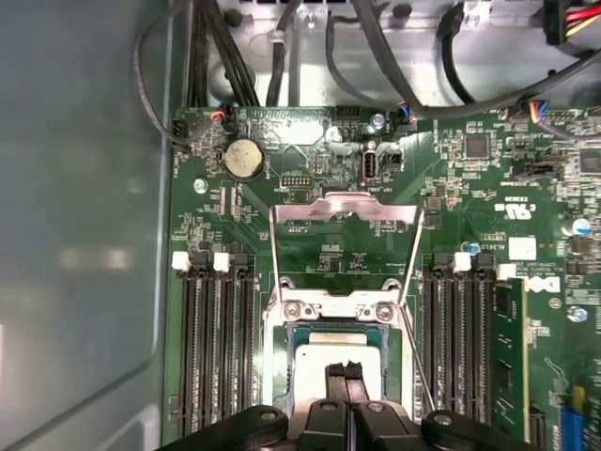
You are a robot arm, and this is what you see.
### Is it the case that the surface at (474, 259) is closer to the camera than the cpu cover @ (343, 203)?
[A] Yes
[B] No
B

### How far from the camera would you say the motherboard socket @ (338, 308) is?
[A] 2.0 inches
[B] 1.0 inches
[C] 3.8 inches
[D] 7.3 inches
D

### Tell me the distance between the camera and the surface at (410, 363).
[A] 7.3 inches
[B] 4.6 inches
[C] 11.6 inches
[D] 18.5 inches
A

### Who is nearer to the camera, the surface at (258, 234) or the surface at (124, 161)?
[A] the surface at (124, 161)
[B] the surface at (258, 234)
A

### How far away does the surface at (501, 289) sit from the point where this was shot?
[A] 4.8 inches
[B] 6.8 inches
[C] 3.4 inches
B

